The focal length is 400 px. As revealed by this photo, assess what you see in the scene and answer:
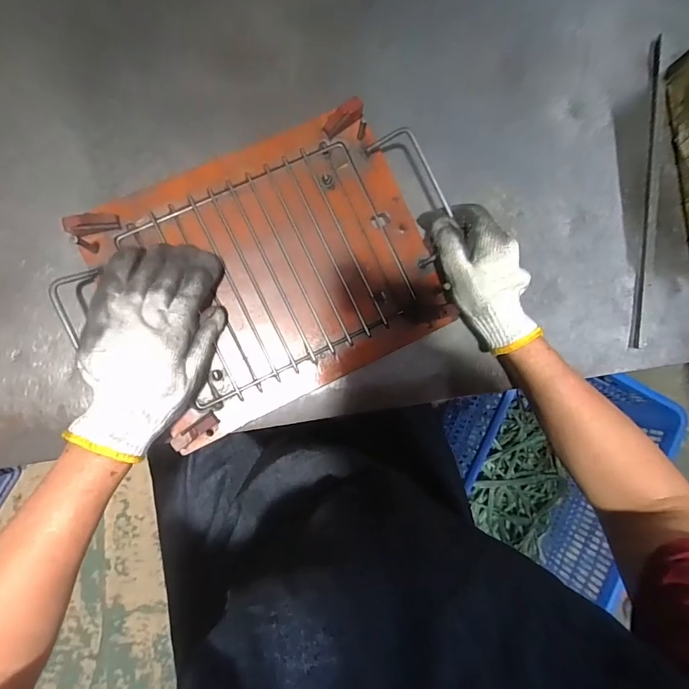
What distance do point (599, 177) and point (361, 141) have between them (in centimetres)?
26.8

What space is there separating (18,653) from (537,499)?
110.9cm

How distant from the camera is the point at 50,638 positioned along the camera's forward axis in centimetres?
27.2

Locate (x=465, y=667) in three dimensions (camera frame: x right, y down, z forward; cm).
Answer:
(6.4, 17.0, 21.1)

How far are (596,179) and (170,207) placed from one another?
0.454 meters

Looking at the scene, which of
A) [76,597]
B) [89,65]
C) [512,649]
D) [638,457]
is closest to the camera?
[512,649]

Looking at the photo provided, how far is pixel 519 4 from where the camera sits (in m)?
0.444

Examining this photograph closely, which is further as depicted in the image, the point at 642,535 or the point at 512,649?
the point at 642,535

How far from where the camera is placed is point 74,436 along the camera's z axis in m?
0.307

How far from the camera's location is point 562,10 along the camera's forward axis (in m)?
0.446

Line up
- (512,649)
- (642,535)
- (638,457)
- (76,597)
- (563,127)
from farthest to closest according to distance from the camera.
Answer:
(76,597) > (563,127) > (638,457) > (642,535) > (512,649)

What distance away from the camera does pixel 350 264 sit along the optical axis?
406mm

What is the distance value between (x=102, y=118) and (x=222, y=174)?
12.7cm

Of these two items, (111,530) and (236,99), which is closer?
(236,99)

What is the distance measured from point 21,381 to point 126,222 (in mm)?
182

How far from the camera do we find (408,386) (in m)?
0.433

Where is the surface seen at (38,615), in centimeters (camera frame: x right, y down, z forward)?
(-20.2, 17.8, 26.4)

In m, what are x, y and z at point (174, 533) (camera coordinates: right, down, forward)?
(-0.200, 0.221, 0.472)

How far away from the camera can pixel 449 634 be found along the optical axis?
0.230m

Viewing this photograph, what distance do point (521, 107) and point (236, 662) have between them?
1.825 ft

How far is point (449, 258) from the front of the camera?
14.54 inches

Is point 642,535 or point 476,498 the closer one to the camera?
point 642,535

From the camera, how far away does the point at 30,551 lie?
271 millimetres
